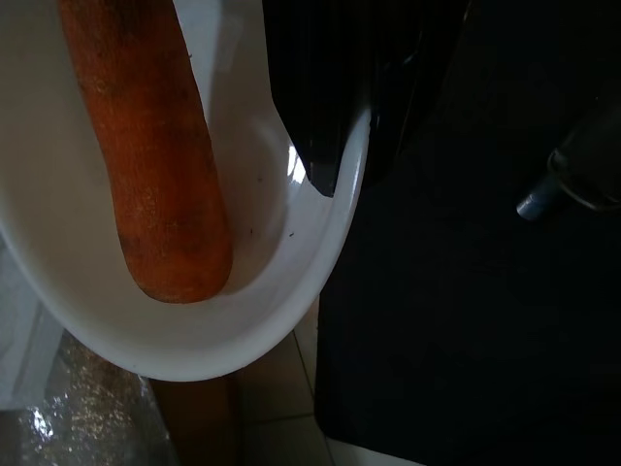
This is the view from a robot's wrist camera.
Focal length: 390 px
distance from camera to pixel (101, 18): 3.4in.
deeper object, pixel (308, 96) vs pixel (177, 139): Pixel (177, 139).
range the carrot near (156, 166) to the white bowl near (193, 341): 2.0in.
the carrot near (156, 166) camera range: 4.0in.
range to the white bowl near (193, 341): 4.3in.
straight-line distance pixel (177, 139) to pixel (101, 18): 1.2in.
